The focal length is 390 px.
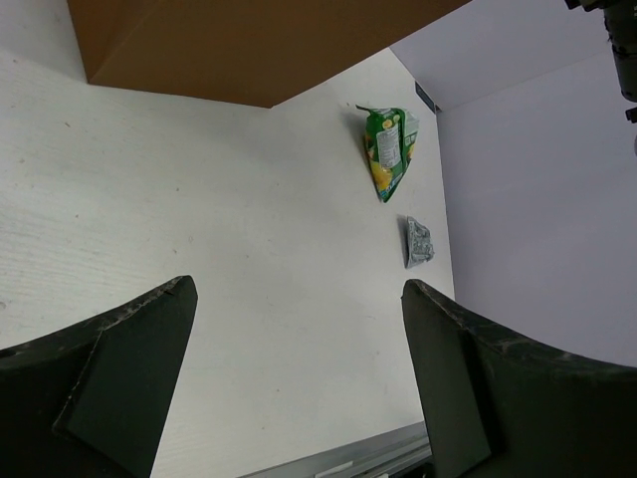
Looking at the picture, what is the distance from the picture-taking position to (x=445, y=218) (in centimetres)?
86.7

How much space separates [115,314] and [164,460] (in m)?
0.246

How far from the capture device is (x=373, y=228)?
60.6cm

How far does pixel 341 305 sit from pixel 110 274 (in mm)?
294

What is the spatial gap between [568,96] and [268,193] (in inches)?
29.73

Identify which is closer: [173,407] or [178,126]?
[173,407]

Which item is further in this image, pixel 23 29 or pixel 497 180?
pixel 497 180

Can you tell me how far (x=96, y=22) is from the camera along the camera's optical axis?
0.276 meters

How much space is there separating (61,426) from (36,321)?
0.705 ft

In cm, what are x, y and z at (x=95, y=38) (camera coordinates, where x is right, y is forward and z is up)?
(-15.7, 28.0, 14.8)

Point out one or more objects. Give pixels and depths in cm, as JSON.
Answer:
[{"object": "green-and-white packet", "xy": [386, 149], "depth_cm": 59.8}, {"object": "silver-grey packet", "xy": [418, 242], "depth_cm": 68.8}]

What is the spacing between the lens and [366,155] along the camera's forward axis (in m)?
0.627

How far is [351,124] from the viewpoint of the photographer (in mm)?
606

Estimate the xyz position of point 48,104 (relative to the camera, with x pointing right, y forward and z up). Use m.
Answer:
(-0.185, 0.272, 0.098)

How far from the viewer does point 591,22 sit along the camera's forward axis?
730mm

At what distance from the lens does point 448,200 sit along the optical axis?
93.4 centimetres

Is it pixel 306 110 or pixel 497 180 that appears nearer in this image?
pixel 306 110

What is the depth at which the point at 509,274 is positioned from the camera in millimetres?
822
